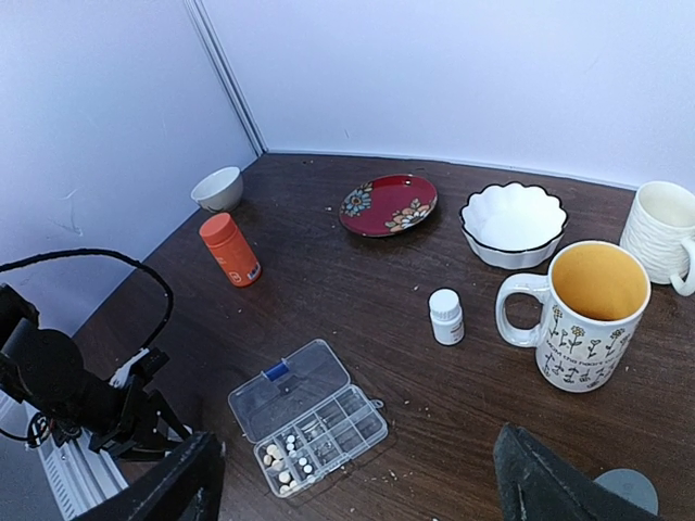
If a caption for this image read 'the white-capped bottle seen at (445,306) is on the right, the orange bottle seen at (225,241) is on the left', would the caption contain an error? No
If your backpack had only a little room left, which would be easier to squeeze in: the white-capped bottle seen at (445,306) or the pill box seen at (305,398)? The white-capped bottle
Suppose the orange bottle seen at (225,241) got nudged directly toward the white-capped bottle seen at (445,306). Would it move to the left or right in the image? Right
